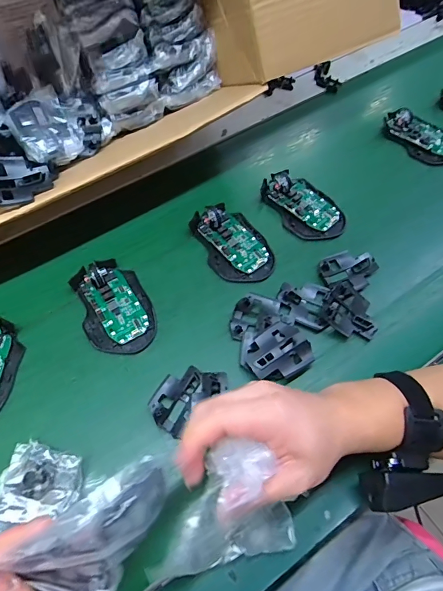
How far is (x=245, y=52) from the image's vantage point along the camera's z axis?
465 mm

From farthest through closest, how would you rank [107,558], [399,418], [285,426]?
1. [399,418]
2. [285,426]
3. [107,558]

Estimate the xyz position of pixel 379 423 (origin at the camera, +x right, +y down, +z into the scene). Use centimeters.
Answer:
(11.9, 9.7, 30.5)

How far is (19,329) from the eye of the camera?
0.431 metres

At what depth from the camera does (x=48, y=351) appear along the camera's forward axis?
0.422m

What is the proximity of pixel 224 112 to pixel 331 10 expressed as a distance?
0.160m

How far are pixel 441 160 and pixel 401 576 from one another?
518mm

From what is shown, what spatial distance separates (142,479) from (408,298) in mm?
349

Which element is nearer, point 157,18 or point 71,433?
point 71,433

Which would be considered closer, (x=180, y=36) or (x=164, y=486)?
(x=164, y=486)

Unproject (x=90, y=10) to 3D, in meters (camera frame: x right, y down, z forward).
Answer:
(-0.142, -0.307, 0.440)

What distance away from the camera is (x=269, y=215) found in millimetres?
518

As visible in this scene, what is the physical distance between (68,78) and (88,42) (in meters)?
0.046

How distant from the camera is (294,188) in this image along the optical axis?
52.7 cm

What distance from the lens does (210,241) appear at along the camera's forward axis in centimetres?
48.5

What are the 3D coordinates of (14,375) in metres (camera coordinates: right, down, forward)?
(-0.209, 0.081, 0.407)

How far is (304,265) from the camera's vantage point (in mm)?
479

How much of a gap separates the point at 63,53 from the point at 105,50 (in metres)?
0.047

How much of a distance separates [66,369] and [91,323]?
0.178ft

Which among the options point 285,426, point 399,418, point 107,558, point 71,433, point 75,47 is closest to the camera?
point 107,558

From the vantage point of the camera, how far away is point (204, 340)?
436 mm

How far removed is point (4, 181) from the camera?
1.293 feet

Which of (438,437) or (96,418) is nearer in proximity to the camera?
(438,437)
